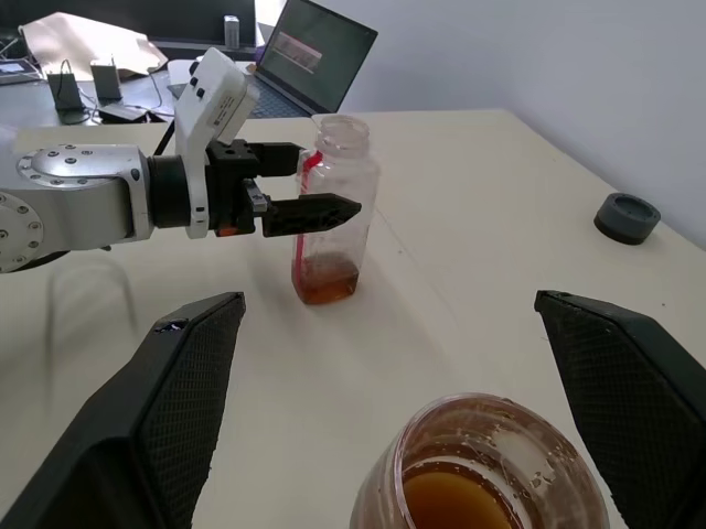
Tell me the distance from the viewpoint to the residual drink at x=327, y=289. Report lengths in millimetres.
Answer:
The residual drink at x=327, y=289 sits about 369 millimeters away.
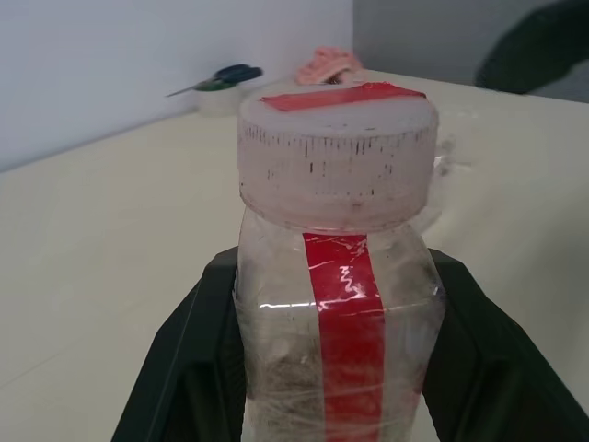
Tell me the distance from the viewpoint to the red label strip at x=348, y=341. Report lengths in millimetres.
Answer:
The red label strip at x=348, y=341 sits about 61 millimeters away.
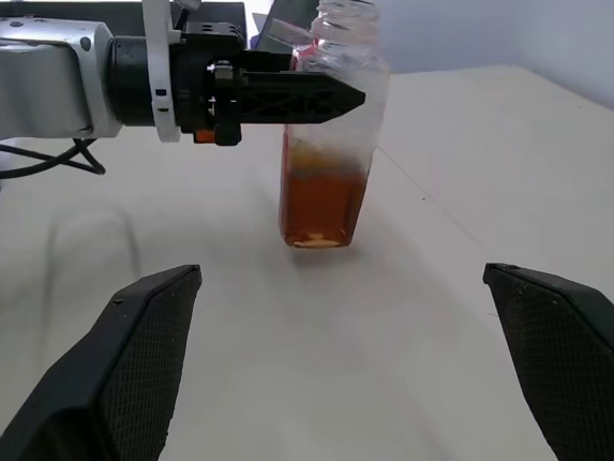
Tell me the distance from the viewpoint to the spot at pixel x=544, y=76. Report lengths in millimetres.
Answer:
The spot at pixel x=544, y=76 sits about 700 millimeters away.
